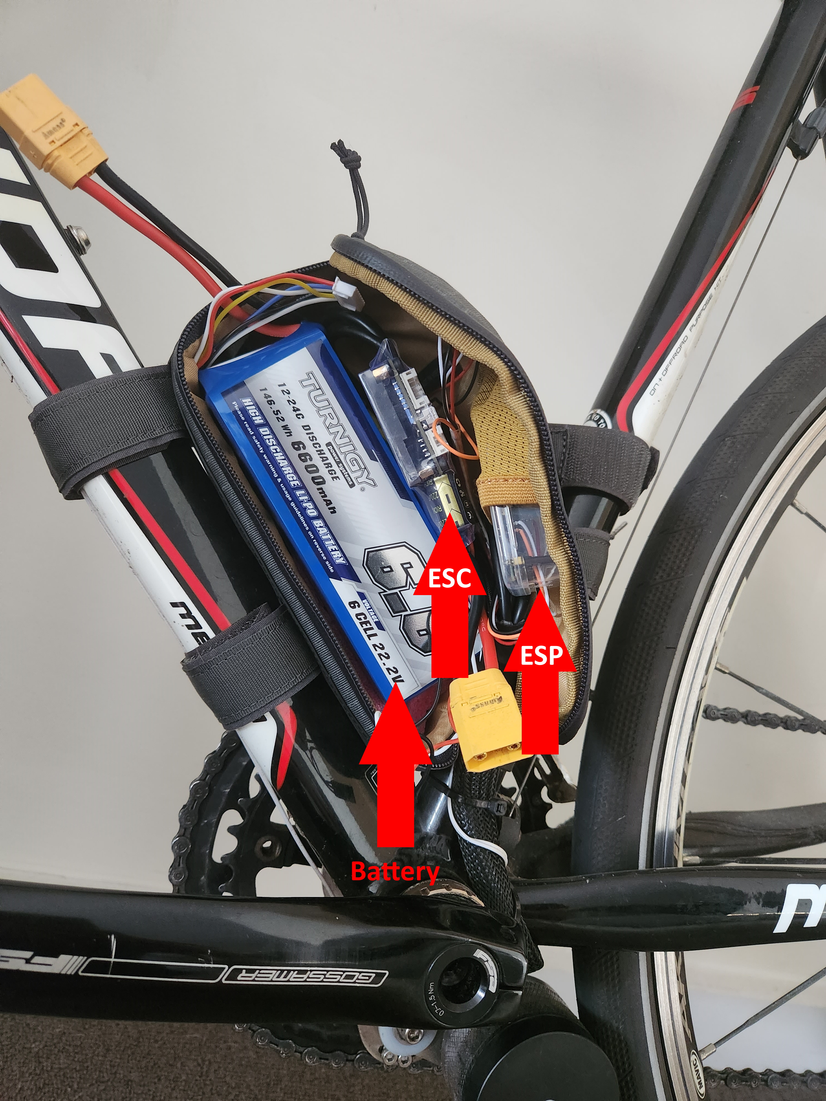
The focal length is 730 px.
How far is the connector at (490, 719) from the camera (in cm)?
23.8
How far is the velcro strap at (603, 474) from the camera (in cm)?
33.8
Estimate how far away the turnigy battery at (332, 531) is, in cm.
30.3
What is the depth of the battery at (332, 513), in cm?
30.3
